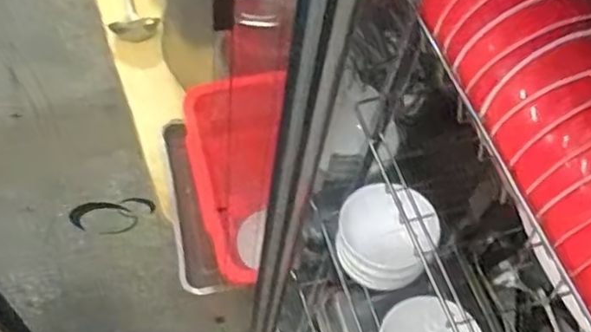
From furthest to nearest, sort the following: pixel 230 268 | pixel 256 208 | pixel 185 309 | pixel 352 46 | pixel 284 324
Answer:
pixel 185 309
pixel 284 324
pixel 256 208
pixel 230 268
pixel 352 46

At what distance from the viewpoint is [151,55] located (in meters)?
1.549

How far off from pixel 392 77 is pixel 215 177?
65.1 cm

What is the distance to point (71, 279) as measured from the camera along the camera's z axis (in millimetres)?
1642

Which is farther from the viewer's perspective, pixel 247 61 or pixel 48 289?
pixel 48 289

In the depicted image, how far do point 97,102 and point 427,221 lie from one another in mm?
1464

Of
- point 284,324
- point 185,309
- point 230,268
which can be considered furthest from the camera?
point 185,309

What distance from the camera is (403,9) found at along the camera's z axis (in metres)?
0.591

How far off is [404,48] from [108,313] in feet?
4.155

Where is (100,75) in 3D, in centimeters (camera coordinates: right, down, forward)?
(-63.7, -29.7, 198.0)

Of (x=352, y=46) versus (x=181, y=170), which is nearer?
(x=352, y=46)

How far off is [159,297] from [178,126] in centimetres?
56.9

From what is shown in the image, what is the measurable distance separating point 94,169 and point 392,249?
1.284m

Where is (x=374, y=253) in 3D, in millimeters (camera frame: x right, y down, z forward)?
(104, 116, 820)

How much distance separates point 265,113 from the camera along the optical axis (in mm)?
1264

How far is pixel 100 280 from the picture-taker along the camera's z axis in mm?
1660

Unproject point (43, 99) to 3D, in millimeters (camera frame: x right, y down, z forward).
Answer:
(-837, -224, 1987)

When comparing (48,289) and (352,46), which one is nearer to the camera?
(352,46)

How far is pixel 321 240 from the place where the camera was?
1127 millimetres

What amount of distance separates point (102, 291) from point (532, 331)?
1201 millimetres

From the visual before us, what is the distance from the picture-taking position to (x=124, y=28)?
4.906ft

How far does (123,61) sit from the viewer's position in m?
1.547

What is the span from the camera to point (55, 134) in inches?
76.45
